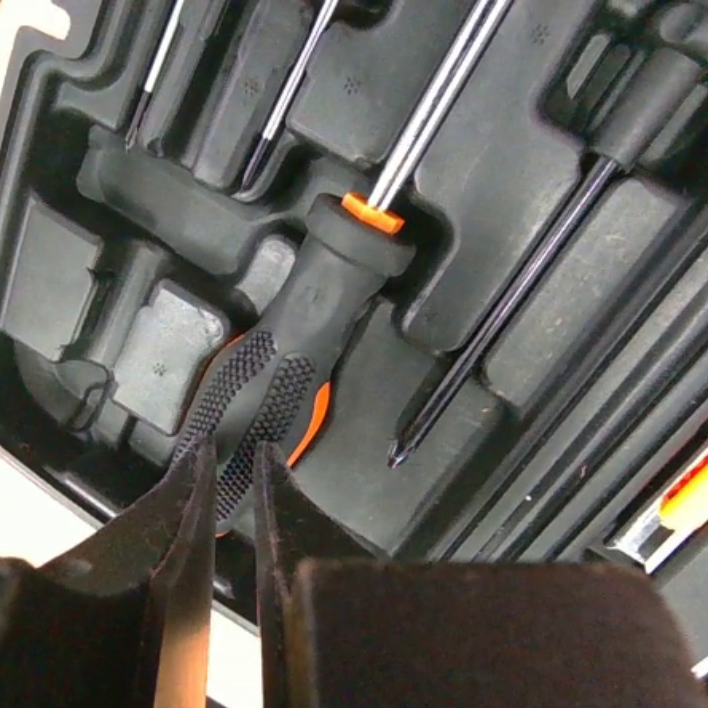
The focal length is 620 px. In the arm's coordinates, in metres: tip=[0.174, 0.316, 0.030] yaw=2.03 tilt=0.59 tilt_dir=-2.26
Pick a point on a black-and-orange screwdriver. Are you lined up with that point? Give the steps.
Black-and-orange screwdriver: pixel (265, 389)
Where the gripper would land: (244, 457)
Error right in the picture ≈ 0.007 m
Error up in the picture ≈ 0.021 m
Picture right, in the arm's axes = (cos(yaw), sin(yaw)) = (cos(2.03), sin(2.03)) = (-0.443, 0.896)
Picture up, in the arm's axes = (-sin(yaw), cos(yaw)) = (-0.896, -0.443)
Move = error right × picture right + error up × picture up = 0.007 × (-0.443, 0.896) + 0.021 × (-0.896, -0.443) = (-0.022, -0.003) m
New position = tip + move = (0.174, 0.316) + (-0.022, -0.003) = (0.152, 0.313) m
Distance to move = √((-0.022)² + (-0.003)²) = 0.022 m
Lined up (within 0.02 m)? 0.022 ≥ 0.02, so no
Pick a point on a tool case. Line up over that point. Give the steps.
Tool case: pixel (120, 262)
Where the gripper would land: (244, 457)
Error right in the picture ≈ -0.032 m
Error up in the picture ≈ 0.046 m
Picture right, in the arm's axes = (cos(yaw), sin(yaw)) = (cos(2.03), sin(2.03)) = (-0.443, 0.896)
Picture up, in the arm's axes = (-sin(yaw), cos(yaw)) = (-0.896, -0.443)
Move = error right × picture right + error up × picture up = -0.032 × (-0.443, 0.896) + 0.046 × (-0.896, -0.443) = (-0.027, -0.049) m
New position = tip + move = (0.174, 0.316) + (-0.027, -0.049) = (0.147, 0.267) m
Distance to move = √((-0.027)² + (-0.049)²) = 0.056 m
Lined up already (within 0.02 m)? 0.056 ≥ 0.02, so no
